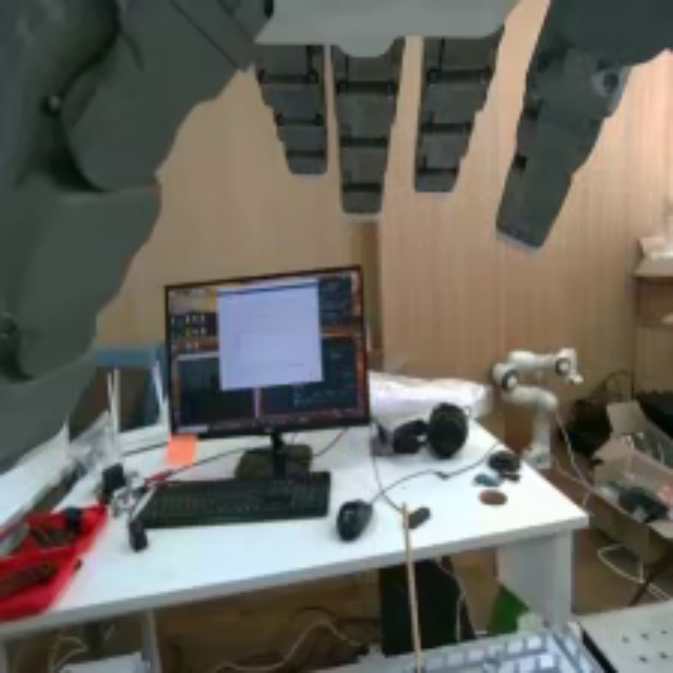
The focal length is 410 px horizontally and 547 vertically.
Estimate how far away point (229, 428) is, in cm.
109.1
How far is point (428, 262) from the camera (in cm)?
262.5
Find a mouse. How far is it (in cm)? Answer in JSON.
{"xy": [353, 521], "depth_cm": 81.1}
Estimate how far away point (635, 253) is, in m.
2.902
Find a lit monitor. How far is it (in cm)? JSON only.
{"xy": [196, 398], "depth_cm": 109.5}
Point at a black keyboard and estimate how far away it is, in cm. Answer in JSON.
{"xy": [232, 503], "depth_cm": 93.9}
